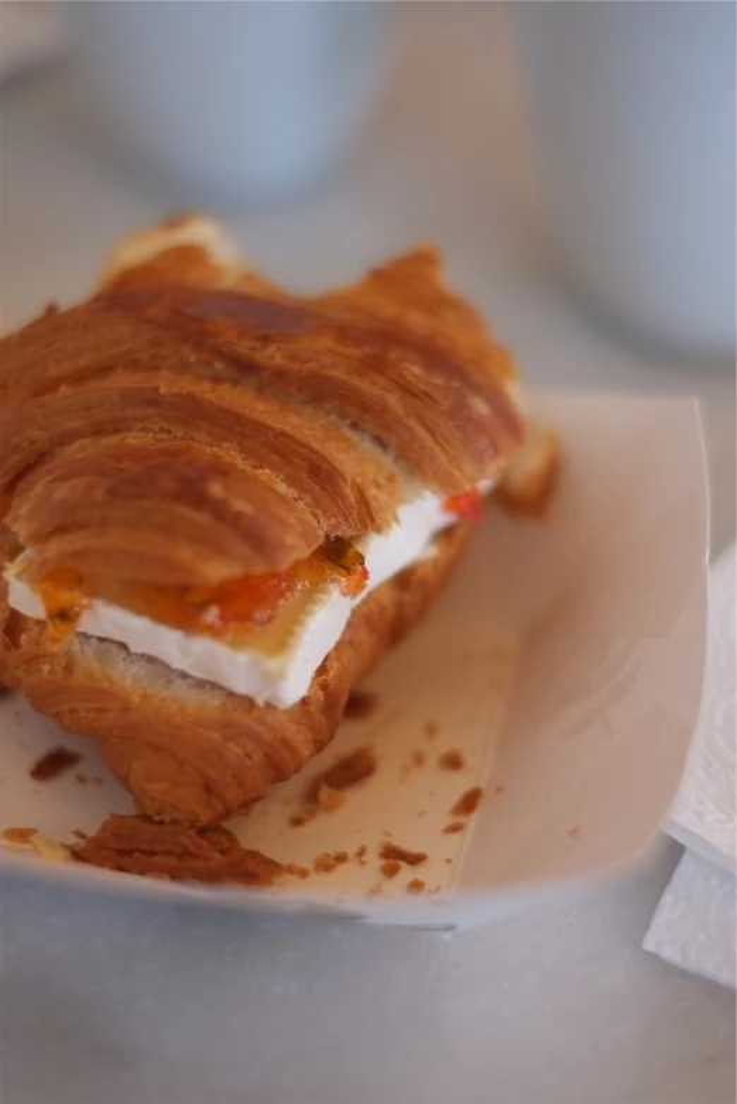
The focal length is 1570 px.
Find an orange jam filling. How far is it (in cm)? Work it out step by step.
Location: (212, 602)
Edges: (45, 607), (364, 582)
Span in pixels = √((364 − 45)² + (607 − 582)²) = 320 px
Physical span ≈ 6.3 cm
Depth = focal length × physical span / span in pixels = 1570 × 6.3 / 320 = 30.9 cm
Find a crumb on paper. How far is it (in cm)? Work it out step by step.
Location: (175, 853)
Edges: (76, 844), (283, 867)
Span in pixels = √((283 − 76)² + (867 − 844)²) = 208 px
Physical span ≈ 4.0 cm
Depth = focal length × physical span / span in pixels = 1570 × 4.0 / 208 = 30.2 cm
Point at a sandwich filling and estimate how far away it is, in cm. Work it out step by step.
Location: (249, 610)
Edges: (12, 606), (477, 513)
Span in pixels = √((477 − 12)² + (606 − 513)²) = 474 px
Physical span ≈ 9.4 cm
Depth = focal length × physical span / span in pixels = 1570 × 9.4 / 474 = 31.1 cm
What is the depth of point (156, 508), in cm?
29.9
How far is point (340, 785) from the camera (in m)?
0.34
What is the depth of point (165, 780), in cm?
31.1
